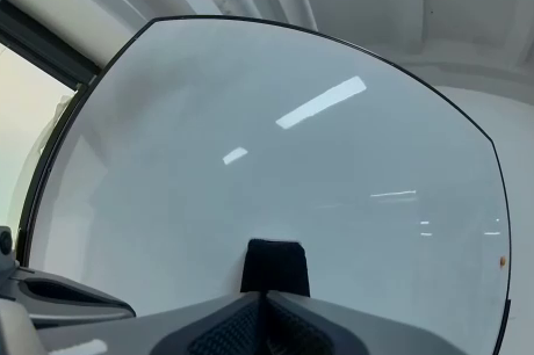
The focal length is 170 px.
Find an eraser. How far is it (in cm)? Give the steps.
Pixel: (275, 263)
Edge pixels: (244, 265), (307, 269)
Apparent size = sqrt((307 - 244)^2 + (269 - 265)^2) = 63 px
Actual size ≈ 6.0 cm
Distance from the camera = focal length * actual size / apparent size = 170 * 6.0 / 63 = 16.2 cm
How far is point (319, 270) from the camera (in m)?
0.194
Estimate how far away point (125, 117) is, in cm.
21.9
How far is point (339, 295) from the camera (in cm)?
18.9
